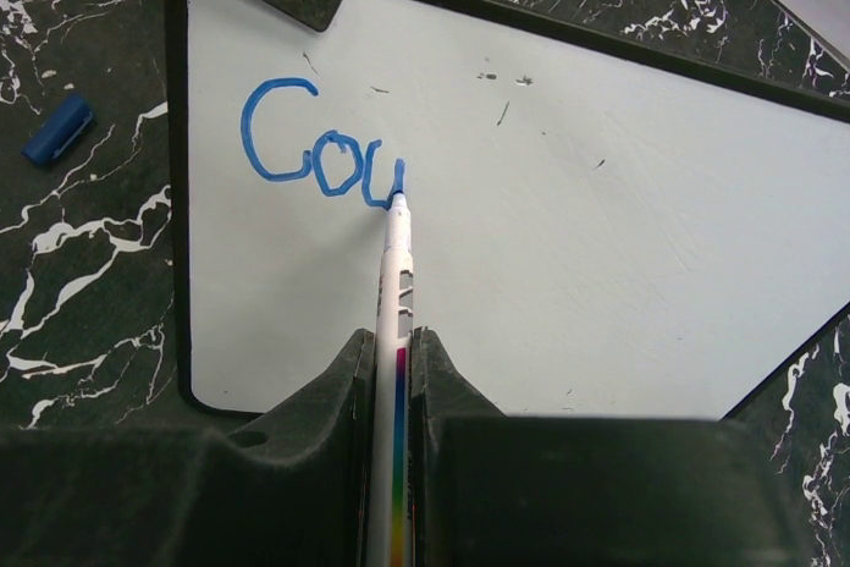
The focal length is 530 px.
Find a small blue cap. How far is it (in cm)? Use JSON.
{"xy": [70, 117], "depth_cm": 27.4}
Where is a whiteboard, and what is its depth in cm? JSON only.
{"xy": [660, 218], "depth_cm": 20.2}
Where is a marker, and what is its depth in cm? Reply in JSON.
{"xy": [390, 533], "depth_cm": 10.3}
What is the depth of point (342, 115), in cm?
16.6
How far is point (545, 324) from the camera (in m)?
0.240
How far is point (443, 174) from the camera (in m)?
0.183
